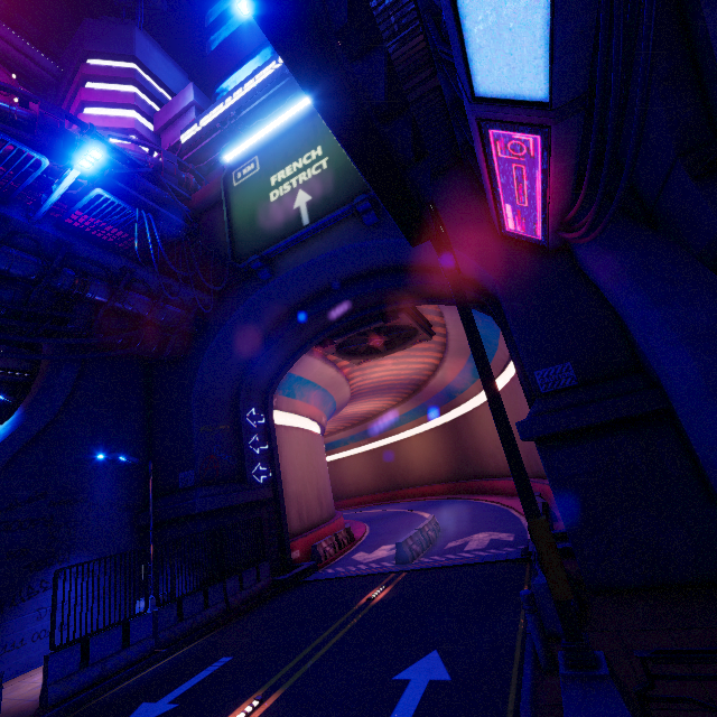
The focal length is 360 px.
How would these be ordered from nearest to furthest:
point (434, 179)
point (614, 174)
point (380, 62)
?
point (380, 62), point (614, 174), point (434, 179)

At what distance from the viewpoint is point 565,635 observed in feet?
14.2

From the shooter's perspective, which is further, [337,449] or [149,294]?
[337,449]

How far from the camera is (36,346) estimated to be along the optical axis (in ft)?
65.5

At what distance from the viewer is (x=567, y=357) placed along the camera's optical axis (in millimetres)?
9602

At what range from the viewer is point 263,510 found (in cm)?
1691

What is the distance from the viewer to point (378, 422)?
5016 centimetres

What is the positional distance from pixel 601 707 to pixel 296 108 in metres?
18.6

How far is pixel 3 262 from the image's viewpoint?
10453 millimetres

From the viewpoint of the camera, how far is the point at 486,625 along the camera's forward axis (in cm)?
797

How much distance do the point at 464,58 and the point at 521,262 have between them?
20.0 ft

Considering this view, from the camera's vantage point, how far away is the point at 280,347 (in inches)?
738

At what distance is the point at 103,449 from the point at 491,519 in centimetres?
1986

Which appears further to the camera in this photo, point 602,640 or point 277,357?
point 277,357

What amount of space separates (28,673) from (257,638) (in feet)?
23.6

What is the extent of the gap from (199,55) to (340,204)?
48.7 m

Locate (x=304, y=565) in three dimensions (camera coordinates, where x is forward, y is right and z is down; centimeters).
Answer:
(1673, -254, 965)

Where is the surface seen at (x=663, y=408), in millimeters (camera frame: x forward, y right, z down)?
(7934, 6756, 1103)

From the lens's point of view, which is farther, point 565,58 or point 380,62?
point 565,58

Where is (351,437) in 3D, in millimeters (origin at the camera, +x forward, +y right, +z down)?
(55906, -1136, 12317)

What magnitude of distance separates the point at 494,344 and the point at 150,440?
748 inches

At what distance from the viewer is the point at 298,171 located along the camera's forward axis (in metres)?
14.8

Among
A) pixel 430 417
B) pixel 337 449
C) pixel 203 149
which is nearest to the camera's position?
pixel 203 149
